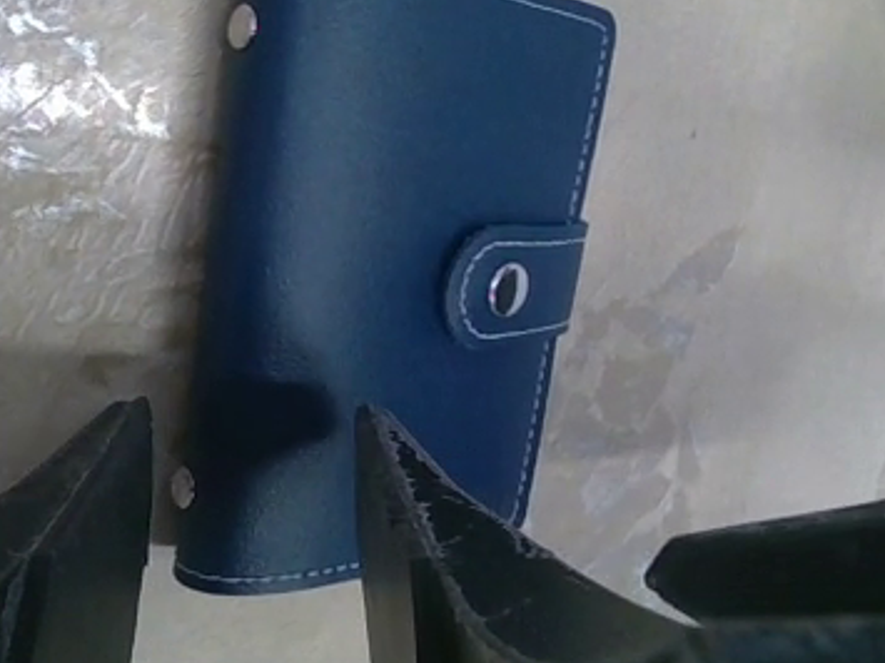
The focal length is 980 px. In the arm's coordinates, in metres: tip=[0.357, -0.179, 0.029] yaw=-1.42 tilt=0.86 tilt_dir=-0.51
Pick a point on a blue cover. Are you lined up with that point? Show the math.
Blue cover: pixel (412, 103)
Where the gripper would land if it went straight down: (242, 424)
Offset right in the picture: about 0.029 m
Offset up in the picture: about 0.048 m
Picture right, in the arm's axes = (cos(yaw), sin(yaw)) = (cos(-1.42), sin(-1.42)) = (0.150, -0.989)
Picture up, in the arm's axes = (-sin(yaw), cos(yaw)) = (0.989, 0.150)
Move = offset right * picture right + offset up * picture up = 0.029 * (0.150, -0.989) + 0.048 * (0.989, 0.150) = (0.052, -0.021) m
Goal = tip + move = (0.357, -0.179) + (0.052, -0.021) = (0.409, -0.200) m
Distance to move = sqrt(0.052^2 + (-0.021)^2) = 0.056 m
Lined up (within 0.02 m)? 0.056 >= 0.02, so no
